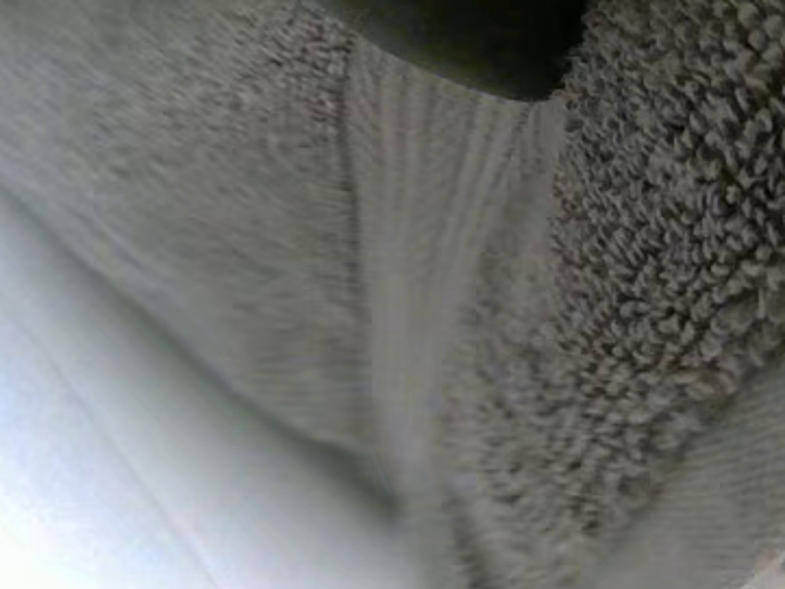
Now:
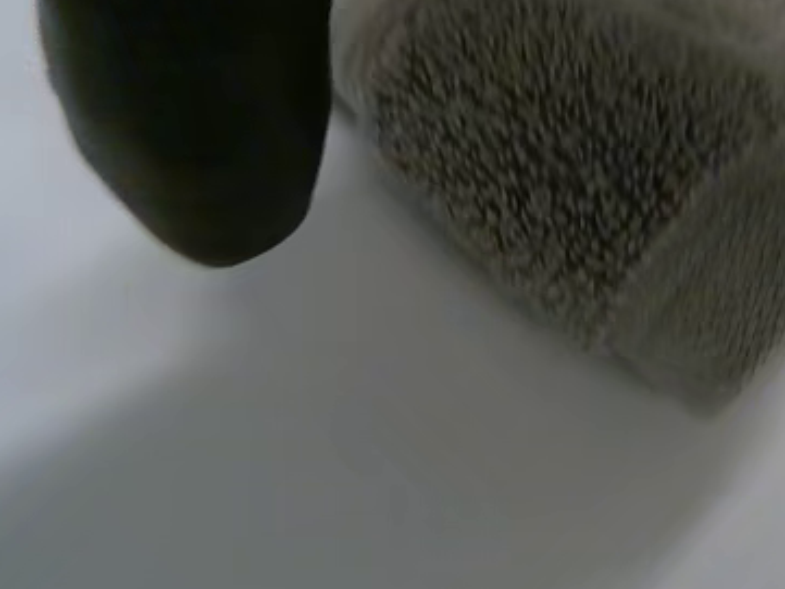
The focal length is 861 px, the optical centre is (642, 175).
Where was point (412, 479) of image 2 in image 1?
out of view
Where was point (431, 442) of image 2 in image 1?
out of view
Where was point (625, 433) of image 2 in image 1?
out of view
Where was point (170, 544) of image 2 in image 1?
out of view
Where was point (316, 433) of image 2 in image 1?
out of view
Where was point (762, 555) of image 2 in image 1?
out of view
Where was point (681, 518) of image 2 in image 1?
out of view
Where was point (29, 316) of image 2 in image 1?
out of view
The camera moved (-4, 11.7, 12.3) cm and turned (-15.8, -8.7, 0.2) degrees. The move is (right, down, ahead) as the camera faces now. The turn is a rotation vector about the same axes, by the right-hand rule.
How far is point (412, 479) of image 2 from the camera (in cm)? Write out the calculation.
Match in image 1: out of view, so can't triangulate
Depth by eye ≈ 24.9 cm
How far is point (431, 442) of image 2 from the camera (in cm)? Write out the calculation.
Match in image 1: out of view, so can't triangulate
Depth by eye ≈ 25.6 cm
